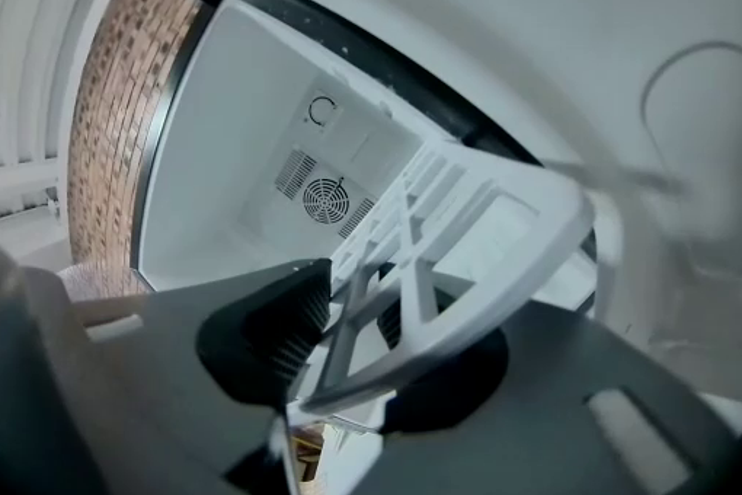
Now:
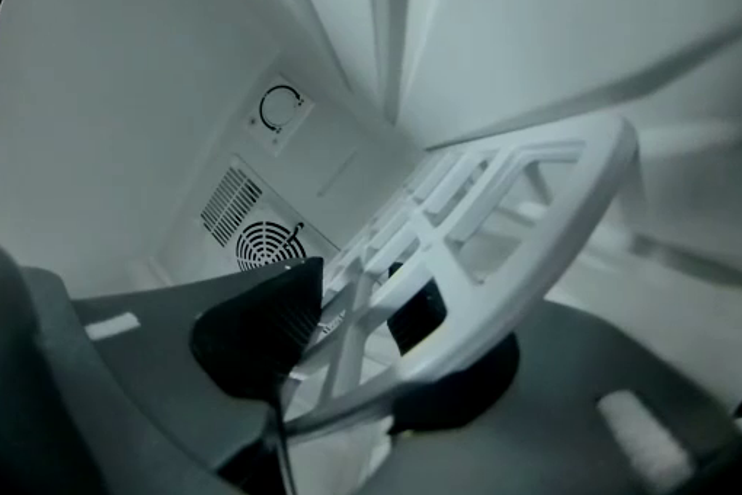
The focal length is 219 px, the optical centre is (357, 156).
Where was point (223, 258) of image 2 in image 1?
[292, 205]
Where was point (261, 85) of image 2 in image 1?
[307, 98]
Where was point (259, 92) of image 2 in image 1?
[307, 102]
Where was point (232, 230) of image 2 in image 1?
[297, 188]
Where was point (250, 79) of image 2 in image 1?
[301, 94]
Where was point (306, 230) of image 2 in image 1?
[346, 181]
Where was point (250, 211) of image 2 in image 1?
[310, 174]
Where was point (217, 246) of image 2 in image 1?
[287, 200]
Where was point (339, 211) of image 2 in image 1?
[364, 168]
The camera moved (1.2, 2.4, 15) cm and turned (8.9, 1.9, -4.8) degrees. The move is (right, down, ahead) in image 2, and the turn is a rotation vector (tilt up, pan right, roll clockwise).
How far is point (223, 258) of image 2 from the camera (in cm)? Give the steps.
Same point in image 1: (292, 205)
Lens distortion: too large to triangulate
Depth by eye ≈ 21.7 cm
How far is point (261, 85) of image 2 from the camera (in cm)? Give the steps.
Same point in image 1: (307, 98)
Lens distortion: small
With the camera's turn undone = (307, 98) rotated by (-8.9, -1.9, 4.8) degrees = (304, 129)
Parallax in y = 129 - 85 = 44 px
Pixels from centre = 129 - 156 = -27 px
Depth = (focal length × move down - pixels from centre × move ahead) / parallax = (219 × 2.4 - (-27) × 15) / 44 = (525.6 - (-405)) / 44 = 930.6 / 44 = 21.2 cm
